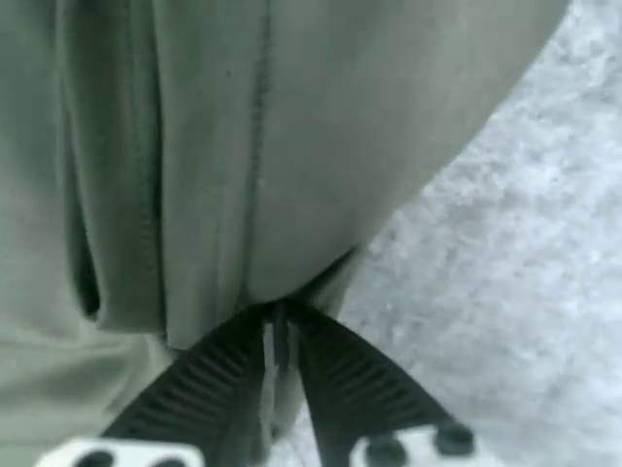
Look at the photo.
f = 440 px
depth from camera for the point at [535, 261]
5.0 in.
depth from camera for the point at [602, 165]
4.5 in.
depth from camera for the point at [421, 299]
5.2 in.
depth from camera for the point at [159, 134]
4.0 in.
depth from camera for the point at [537, 373]
5.9 in.
depth from camera for the point at [509, 382]
5.9 in.
3.4 in — is the point at [589, 382] closer than that to the camera?
No.
Give the 3D distance separating the point at [535, 261] and the point at [537, 373].
1.8 in.
